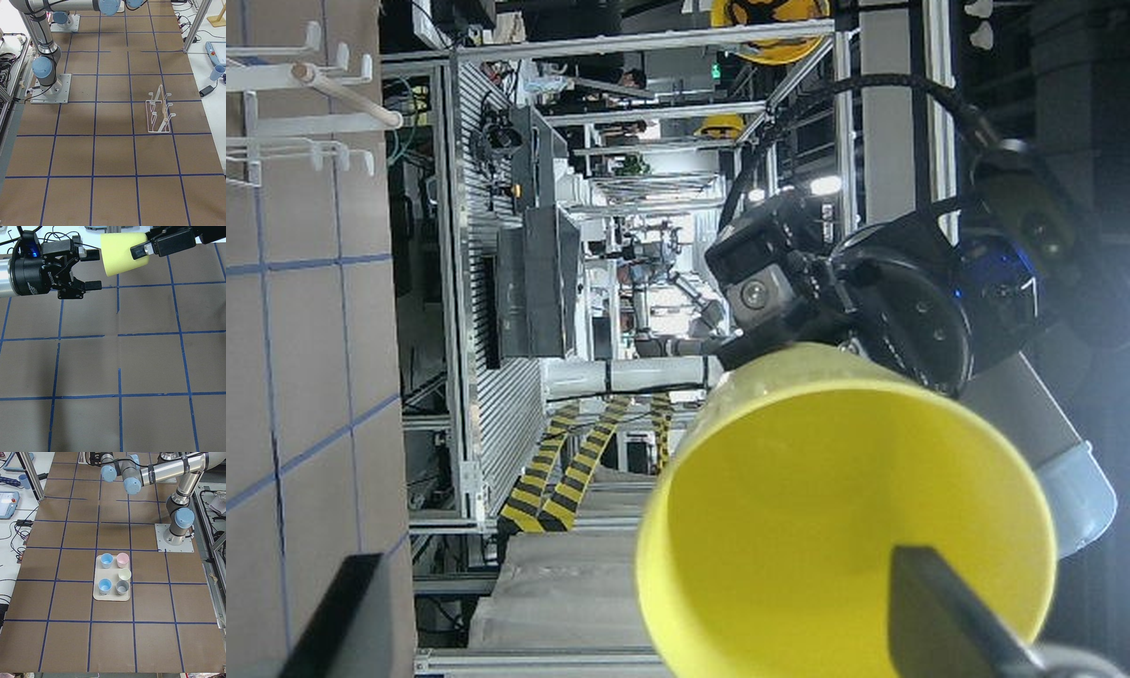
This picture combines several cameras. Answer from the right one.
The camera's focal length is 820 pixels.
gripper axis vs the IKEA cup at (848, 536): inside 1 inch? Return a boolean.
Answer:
False
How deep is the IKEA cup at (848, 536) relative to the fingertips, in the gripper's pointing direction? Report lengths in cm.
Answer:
5.1 centimetres
